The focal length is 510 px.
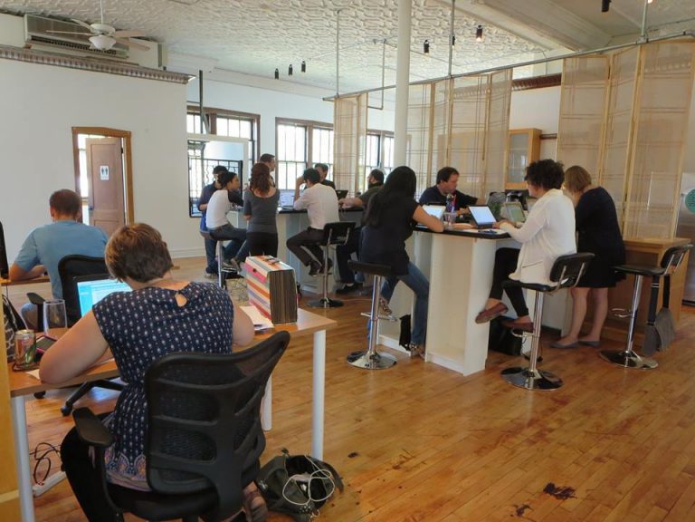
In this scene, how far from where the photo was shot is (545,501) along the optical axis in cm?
226

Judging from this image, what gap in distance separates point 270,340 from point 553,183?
102 inches

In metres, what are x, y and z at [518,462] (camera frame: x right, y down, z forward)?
(0.88, 1.03, 2.58)

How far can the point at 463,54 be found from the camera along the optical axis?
8.28m

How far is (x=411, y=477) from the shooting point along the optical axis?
2.43 metres

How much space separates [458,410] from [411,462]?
69 cm

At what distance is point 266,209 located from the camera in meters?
5.23

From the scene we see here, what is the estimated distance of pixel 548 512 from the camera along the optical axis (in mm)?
2184

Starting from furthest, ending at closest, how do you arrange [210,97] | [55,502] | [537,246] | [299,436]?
[210,97]
[537,246]
[299,436]
[55,502]

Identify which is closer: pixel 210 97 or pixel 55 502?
pixel 55 502

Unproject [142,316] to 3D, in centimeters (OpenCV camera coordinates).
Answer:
(-57, 15, 140)

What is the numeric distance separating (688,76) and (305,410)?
3.93m

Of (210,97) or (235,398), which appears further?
(210,97)

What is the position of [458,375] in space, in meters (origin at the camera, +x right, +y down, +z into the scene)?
(0.81, 0.83, 3.68)

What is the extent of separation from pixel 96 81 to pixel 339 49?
3.65 metres

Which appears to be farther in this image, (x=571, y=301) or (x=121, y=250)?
(x=571, y=301)

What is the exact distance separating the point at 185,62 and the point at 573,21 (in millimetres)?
6071

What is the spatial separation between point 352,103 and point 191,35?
102 inches

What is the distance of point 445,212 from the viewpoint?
161 inches

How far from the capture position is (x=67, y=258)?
272 centimetres

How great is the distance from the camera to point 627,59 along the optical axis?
4355 millimetres

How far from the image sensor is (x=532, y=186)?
11.3ft

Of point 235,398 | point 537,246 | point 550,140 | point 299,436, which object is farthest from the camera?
point 550,140
